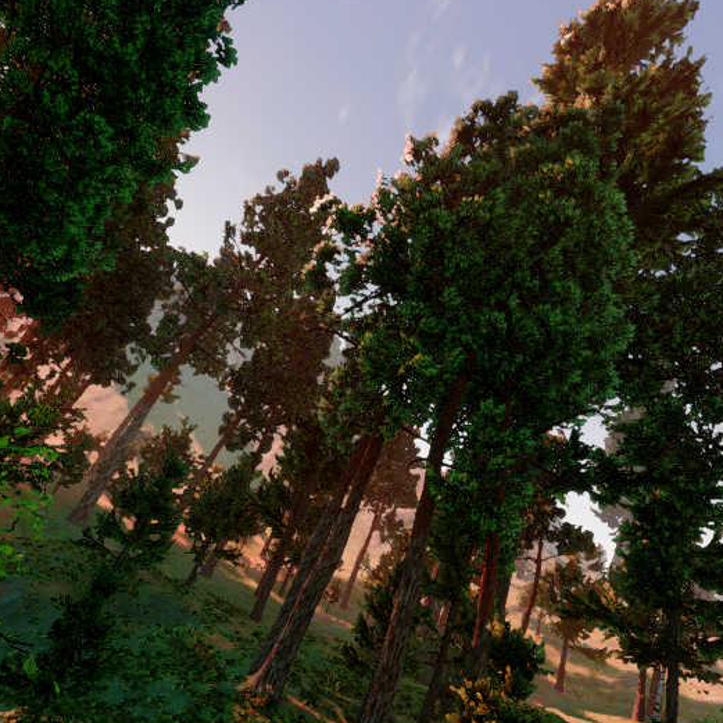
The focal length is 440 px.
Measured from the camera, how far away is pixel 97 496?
36.1 meters

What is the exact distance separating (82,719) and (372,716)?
26.2 feet

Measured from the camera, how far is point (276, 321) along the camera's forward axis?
147ft

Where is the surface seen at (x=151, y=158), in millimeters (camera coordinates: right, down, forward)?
(-6880, -6634, 14331)

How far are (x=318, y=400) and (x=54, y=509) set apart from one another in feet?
77.8

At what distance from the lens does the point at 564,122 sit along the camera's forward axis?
23.2m

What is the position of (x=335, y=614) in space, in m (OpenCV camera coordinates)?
(-2.88, 26.97, 47.47)

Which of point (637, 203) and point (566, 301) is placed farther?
point (637, 203)

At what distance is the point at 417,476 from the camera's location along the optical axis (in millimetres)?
64384

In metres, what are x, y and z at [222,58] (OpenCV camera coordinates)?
(-5.53, -12.00, 17.42)

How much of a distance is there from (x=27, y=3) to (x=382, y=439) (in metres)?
16.9

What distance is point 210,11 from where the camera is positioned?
14.9 meters

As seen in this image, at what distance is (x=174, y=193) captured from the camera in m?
55.0

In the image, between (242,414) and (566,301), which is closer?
(566,301)

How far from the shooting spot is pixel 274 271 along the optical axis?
45380 mm

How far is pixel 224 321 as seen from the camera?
206ft

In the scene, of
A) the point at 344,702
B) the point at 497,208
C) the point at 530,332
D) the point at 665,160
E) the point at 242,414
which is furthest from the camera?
the point at 242,414

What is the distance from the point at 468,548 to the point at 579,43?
43034mm

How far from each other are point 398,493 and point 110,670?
43.0 metres

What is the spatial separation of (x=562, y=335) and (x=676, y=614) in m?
22.6

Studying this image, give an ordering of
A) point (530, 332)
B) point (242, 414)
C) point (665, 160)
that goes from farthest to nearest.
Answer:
point (242, 414) → point (665, 160) → point (530, 332)

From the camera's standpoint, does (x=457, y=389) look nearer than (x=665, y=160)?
Yes

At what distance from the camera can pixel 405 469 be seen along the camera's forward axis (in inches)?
2530
